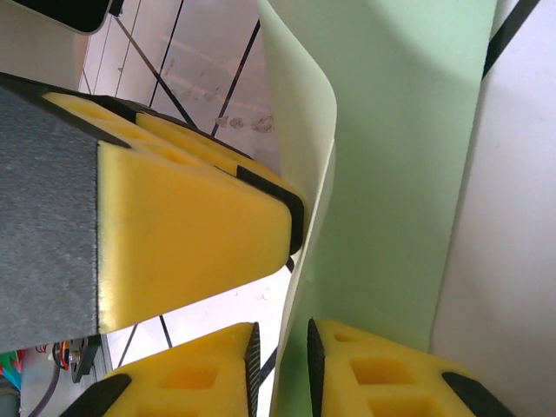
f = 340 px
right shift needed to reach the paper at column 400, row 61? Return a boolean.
true
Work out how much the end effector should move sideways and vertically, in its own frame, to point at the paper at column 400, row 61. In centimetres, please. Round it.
It's 3 cm to the right and 7 cm up in the gripper's frame.
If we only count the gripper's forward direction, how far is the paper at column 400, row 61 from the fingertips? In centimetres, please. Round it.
Roughly 3 cm ahead of the tips.
